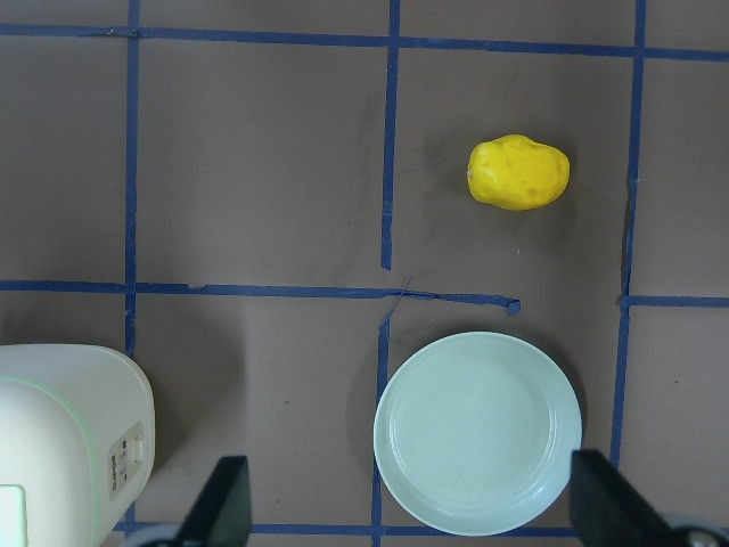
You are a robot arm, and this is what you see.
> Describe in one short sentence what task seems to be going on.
The robot seems to be moving objects around on a taped surface, perhaps putting the yellow item on the plate.
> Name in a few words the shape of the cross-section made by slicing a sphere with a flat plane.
A circle
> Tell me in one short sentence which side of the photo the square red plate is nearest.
The plate is actually round and pale, and it is nearest the bottom of the photo.
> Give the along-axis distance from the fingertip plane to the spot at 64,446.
approximately 181 mm
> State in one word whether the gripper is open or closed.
Open
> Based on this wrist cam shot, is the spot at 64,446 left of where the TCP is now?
yes
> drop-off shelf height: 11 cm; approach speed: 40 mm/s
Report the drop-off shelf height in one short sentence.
The drop-off shelf height is 11 cm.
